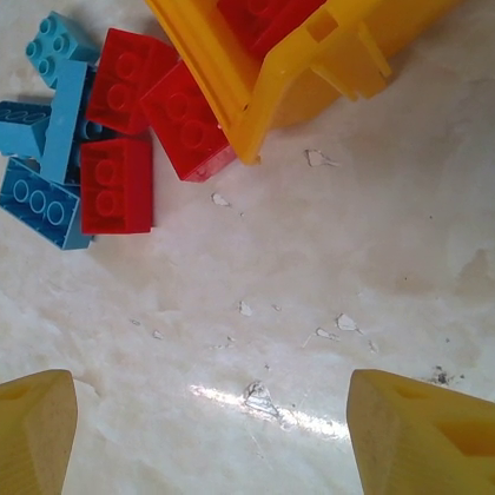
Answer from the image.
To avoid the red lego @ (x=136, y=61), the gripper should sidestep right.
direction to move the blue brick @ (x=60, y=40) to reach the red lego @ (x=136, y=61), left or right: right
